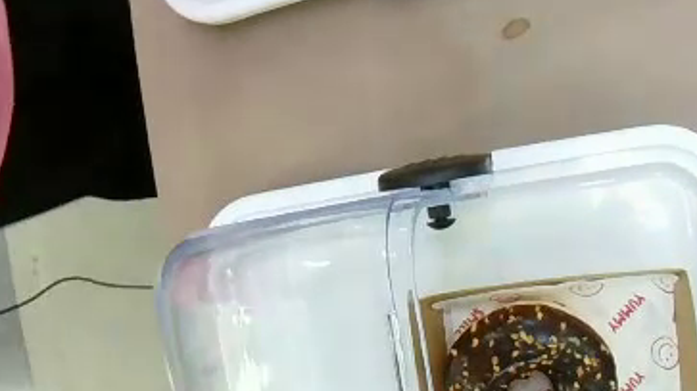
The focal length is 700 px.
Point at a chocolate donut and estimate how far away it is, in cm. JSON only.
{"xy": [532, 347], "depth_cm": 34.7}
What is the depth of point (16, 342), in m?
1.692
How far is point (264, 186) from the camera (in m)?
0.416
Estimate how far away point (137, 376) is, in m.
1.550
